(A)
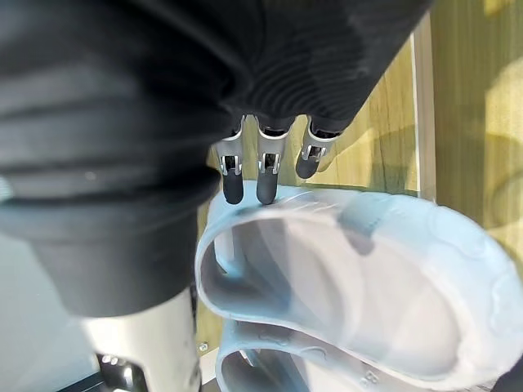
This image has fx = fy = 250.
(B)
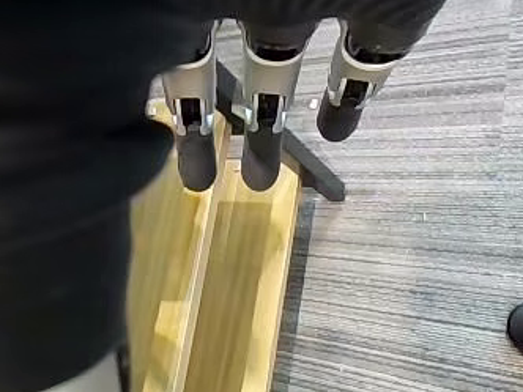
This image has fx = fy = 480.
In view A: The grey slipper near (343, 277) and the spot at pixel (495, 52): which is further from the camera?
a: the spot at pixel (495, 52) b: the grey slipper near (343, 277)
a
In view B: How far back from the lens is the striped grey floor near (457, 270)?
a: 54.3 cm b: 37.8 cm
a
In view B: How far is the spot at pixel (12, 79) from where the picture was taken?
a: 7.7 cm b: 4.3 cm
b
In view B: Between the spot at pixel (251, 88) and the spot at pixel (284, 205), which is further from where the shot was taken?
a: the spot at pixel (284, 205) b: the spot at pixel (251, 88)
a
